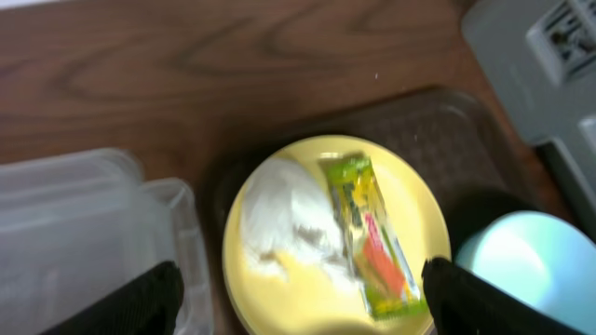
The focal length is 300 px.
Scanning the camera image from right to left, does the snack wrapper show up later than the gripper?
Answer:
No.
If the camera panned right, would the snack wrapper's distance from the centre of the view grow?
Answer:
No.
